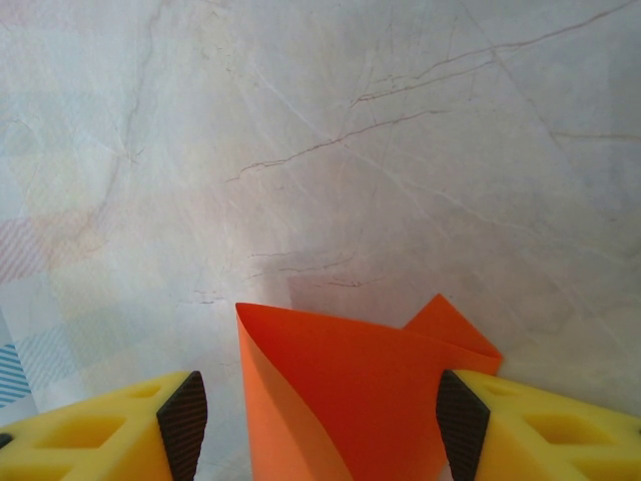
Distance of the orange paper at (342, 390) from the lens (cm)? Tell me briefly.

The depth is 10.1 cm.

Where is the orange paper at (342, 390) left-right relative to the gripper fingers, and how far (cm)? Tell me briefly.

0.5 cm to the right.

